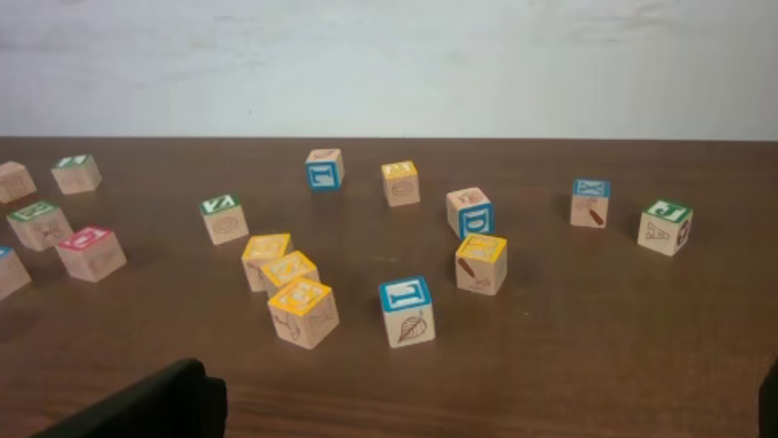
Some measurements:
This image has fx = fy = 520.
Measured from the camera, the block seen at x=408, y=308 is 32 centimetres away.
The block seen at x=408, y=308 lies to the gripper's left.
